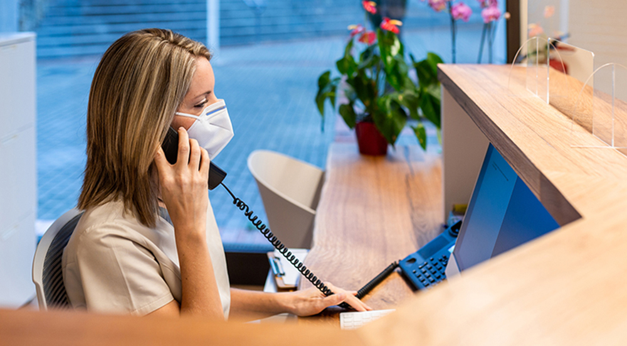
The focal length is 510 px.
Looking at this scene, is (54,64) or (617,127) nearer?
(617,127)

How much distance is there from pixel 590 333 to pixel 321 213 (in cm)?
166

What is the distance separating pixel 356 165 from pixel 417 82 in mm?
650

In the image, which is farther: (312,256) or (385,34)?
(385,34)

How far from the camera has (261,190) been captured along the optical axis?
225 centimetres

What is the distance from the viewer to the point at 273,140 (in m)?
3.21

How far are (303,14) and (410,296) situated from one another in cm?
222

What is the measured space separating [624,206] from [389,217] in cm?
142

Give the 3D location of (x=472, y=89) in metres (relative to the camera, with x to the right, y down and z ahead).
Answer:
(0.37, -0.19, 1.19)

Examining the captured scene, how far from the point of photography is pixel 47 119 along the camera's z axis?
329 cm

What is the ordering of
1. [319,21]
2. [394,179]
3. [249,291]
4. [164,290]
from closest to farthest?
[164,290]
[249,291]
[394,179]
[319,21]

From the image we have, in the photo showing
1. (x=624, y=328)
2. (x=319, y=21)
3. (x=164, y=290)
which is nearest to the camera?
(x=624, y=328)

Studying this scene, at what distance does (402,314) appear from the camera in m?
0.32

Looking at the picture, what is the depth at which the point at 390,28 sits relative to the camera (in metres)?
2.59

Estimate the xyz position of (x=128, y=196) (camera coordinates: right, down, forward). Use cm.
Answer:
(-39, 5, 109)

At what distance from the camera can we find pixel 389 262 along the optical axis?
156cm

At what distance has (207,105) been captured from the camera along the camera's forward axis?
1223 millimetres

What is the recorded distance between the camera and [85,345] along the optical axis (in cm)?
24

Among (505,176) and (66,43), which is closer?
(505,176)

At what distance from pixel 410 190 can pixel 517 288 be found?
1886 mm

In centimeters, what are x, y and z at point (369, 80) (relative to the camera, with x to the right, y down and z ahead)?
(29, -47, 261)

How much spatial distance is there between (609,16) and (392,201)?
51.4 inches

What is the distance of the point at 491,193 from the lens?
1.15 m
